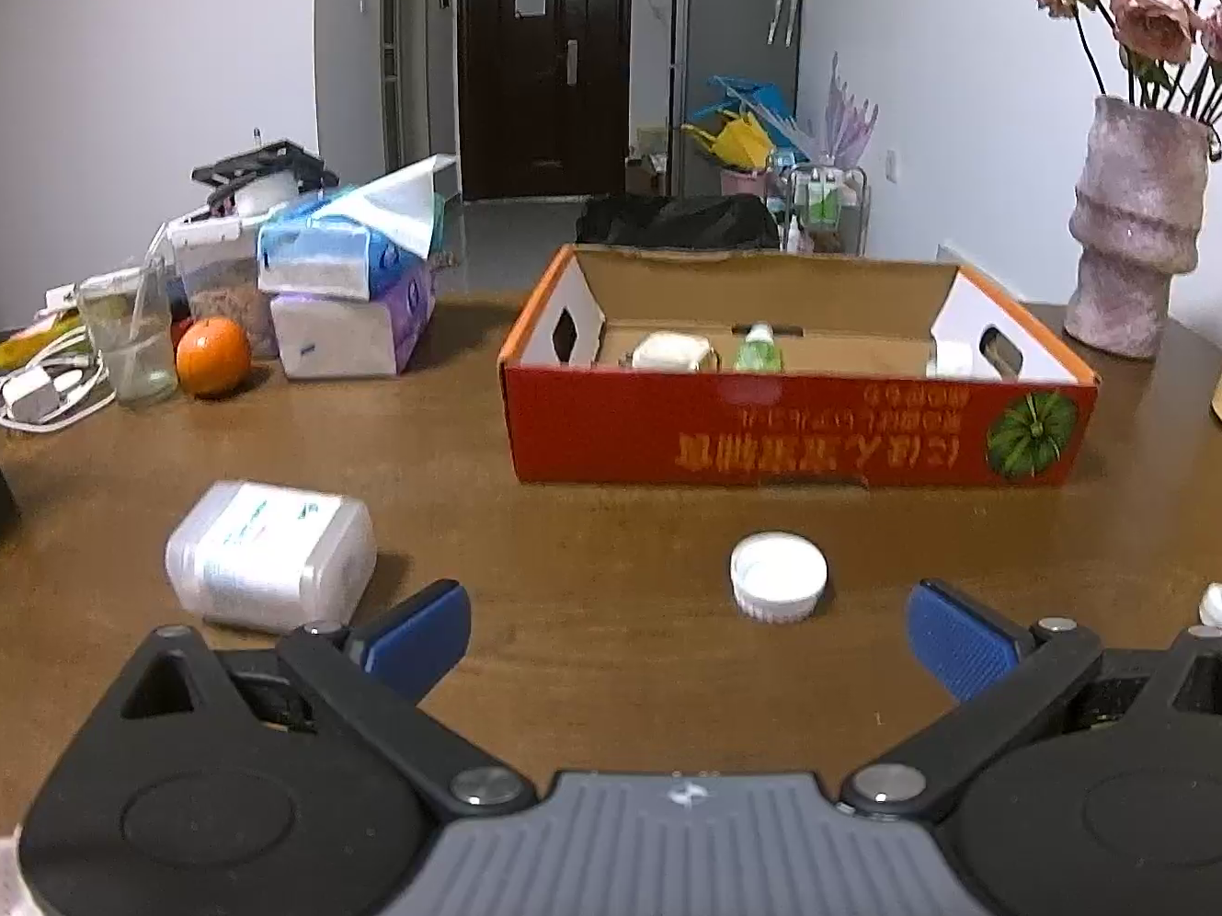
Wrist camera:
### Suppose the picture is drawn on a screen starting at its bottom row. Which shows up first, the white cap at 778,572 or the orange at 216,348?
The white cap.

### Starting at the camera, which would the arm touch after the shorter straight move, the orange at 216,348 or the white cap at 778,572?
The white cap.

### Counting pixel columns from the left edge, does the cardboard box at 855,410 come before the middle column?
No.

### Seen from behind a backlit sign showing this photo, does the white cap at 778,572 appear to the right or left of the orange at 216,348?
Left.

### If the image were flipped top-to-bottom, would the white cap at 778,572 lie to the right or left of the orange at 216,348?
Right.

